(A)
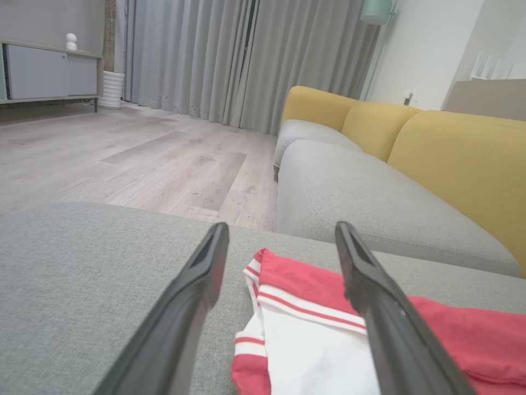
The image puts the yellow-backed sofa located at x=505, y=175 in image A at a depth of 753 mm.
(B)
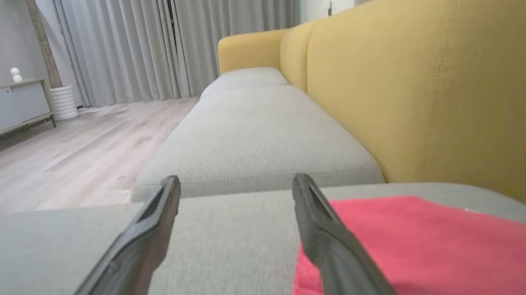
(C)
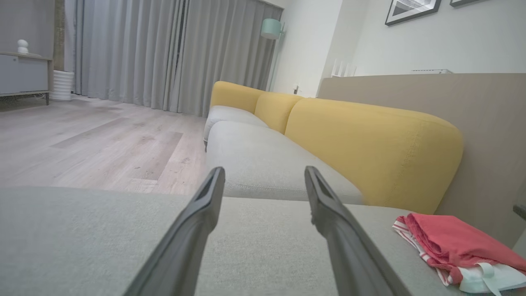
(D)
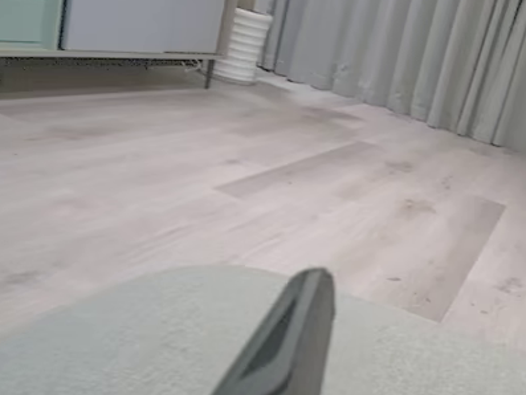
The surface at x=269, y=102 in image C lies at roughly 2224 mm from the camera.
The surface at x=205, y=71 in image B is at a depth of 3578 mm.
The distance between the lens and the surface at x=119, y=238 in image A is 312 mm.
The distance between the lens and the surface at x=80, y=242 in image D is 1391 mm.
